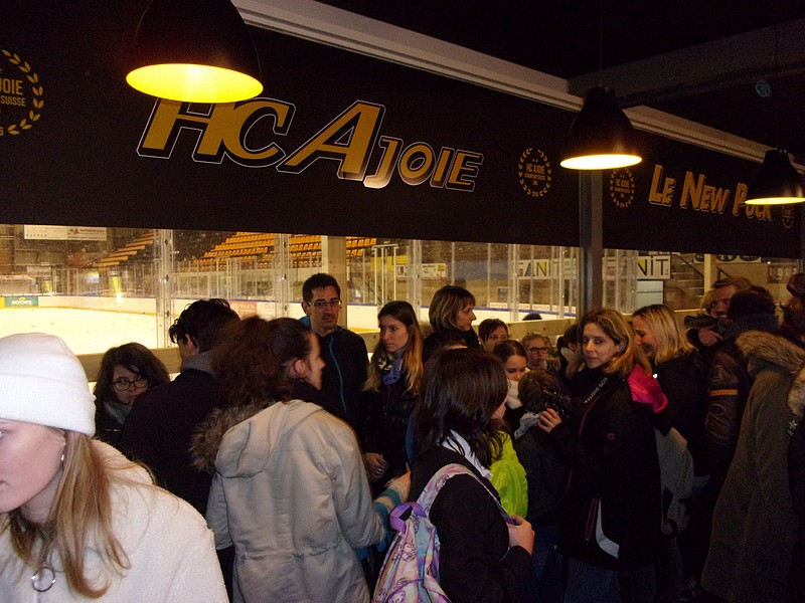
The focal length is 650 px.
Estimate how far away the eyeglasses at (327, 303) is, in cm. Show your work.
Opposite edges: (313, 304), (341, 303)
Actual size ≈ 12.5 cm
Apparent size = √((341 − 313)² + (304 − 303)²) = 28 px
Depth = focal length × actual size ÷ apparent size = 650 × 12.5 ÷ 28 = 290.2 cm
